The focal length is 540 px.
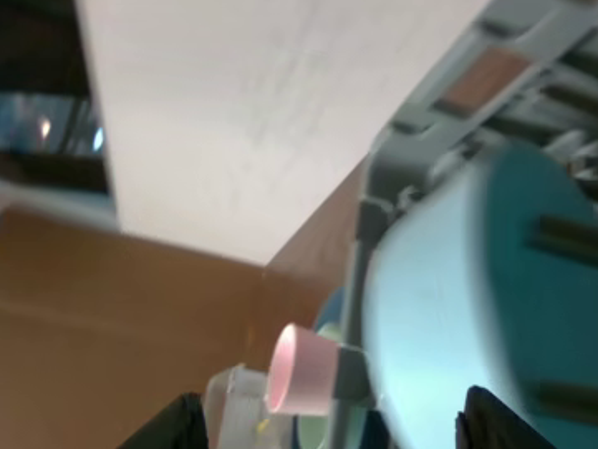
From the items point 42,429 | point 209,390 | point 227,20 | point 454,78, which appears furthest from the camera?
point 42,429

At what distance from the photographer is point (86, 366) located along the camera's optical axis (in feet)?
3.837

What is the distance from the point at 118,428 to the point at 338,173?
768mm

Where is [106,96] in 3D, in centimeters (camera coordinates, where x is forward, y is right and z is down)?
(71.5, -24.9, -16.6)

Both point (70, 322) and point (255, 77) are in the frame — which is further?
point (70, 322)

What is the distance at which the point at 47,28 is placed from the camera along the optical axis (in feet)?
4.409

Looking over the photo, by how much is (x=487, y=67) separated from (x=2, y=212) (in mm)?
1208

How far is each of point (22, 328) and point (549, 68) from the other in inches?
46.70

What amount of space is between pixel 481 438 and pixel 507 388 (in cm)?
5.5

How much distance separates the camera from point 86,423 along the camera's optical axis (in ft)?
3.732

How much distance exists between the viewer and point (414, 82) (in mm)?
561

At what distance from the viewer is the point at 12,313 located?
45.66 inches

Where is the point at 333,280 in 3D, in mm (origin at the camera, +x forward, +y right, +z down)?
(721, 48, 76)

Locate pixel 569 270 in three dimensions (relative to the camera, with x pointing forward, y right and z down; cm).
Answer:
(15.7, 8.1, 1.4)

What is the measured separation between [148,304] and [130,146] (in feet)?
1.668

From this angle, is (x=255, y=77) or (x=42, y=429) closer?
(x=255, y=77)

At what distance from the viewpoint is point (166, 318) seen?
124.3cm

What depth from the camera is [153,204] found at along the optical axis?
106.7 cm

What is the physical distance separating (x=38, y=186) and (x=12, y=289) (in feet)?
0.781

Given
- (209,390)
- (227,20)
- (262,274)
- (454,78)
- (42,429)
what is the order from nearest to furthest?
(454,78)
(227,20)
(209,390)
(42,429)
(262,274)

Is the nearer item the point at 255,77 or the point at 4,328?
the point at 255,77

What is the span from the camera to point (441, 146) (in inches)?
12.85

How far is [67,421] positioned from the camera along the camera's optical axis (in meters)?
1.130
